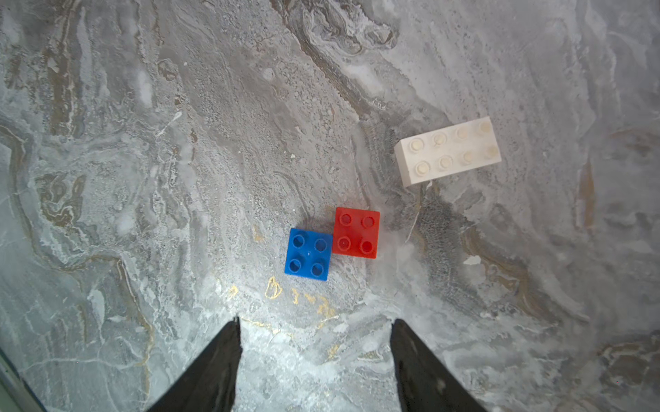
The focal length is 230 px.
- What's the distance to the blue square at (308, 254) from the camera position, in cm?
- About 16.7 cm.
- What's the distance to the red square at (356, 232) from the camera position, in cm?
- About 16.5 cm.
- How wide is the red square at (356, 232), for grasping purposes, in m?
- About 0.032 m.
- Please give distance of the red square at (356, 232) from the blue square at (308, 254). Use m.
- About 0.038 m.
